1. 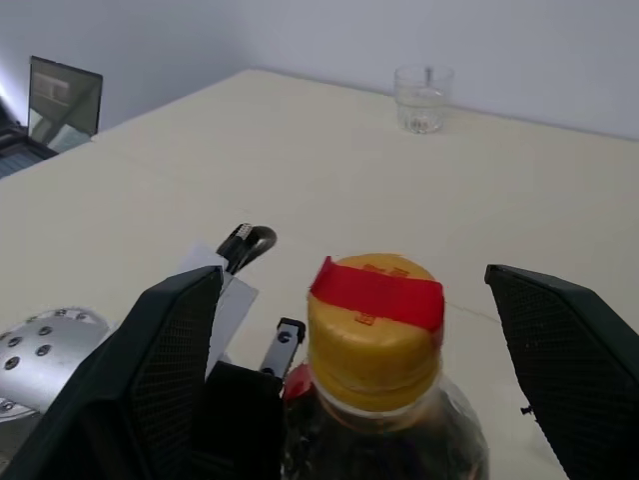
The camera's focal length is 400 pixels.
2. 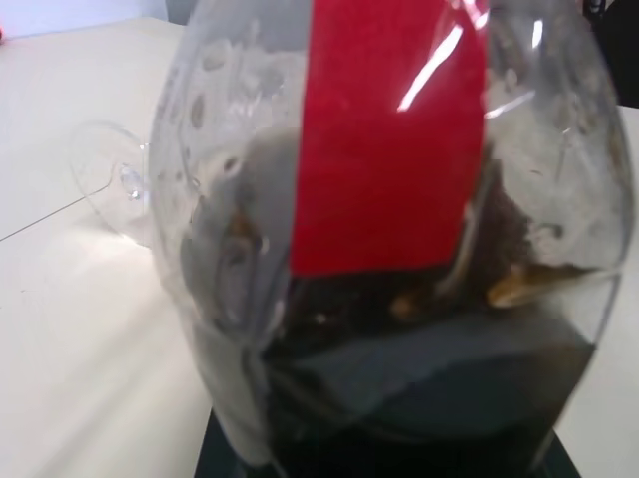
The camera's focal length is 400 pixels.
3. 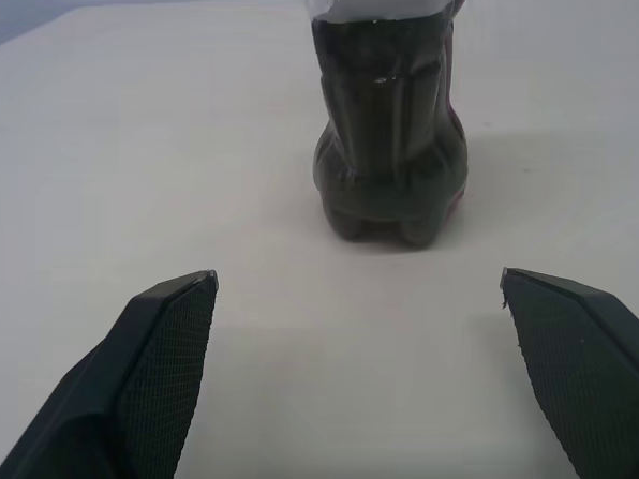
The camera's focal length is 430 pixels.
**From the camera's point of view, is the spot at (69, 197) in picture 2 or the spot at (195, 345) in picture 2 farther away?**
spot at (69, 197) in picture 2

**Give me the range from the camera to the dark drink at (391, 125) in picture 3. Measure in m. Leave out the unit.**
0.12

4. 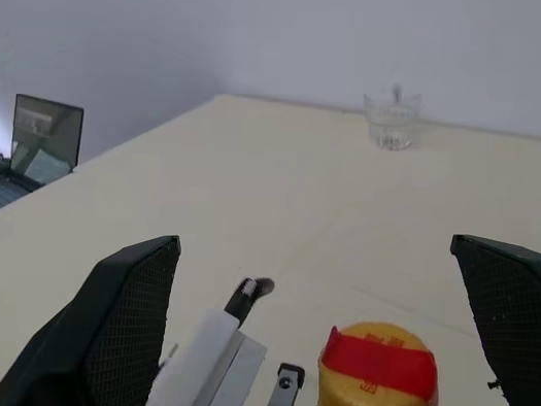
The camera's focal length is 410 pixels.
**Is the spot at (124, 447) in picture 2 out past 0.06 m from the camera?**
Yes.

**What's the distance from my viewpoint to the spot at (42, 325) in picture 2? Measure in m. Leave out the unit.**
0.17

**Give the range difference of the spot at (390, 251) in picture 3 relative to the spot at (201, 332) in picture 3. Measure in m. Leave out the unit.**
0.05

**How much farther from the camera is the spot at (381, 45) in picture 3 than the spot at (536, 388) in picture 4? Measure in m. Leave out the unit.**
0.03

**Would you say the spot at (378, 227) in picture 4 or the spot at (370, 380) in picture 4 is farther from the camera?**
spot at (378, 227) in picture 4

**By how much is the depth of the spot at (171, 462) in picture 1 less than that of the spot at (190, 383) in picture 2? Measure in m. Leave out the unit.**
0.08

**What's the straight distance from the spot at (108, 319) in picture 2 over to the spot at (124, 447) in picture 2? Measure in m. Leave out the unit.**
0.06

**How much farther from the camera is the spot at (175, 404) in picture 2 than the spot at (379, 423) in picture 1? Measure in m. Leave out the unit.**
0.06

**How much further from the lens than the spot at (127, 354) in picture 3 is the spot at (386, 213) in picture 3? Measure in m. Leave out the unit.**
0.07

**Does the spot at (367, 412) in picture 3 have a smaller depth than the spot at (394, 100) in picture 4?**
Yes.

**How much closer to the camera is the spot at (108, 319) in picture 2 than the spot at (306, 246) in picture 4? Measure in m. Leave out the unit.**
0.28

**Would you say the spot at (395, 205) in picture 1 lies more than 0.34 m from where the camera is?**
Yes.

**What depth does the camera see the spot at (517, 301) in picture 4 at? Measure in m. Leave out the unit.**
0.08

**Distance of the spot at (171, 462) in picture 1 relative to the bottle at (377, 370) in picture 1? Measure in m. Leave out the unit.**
0.04

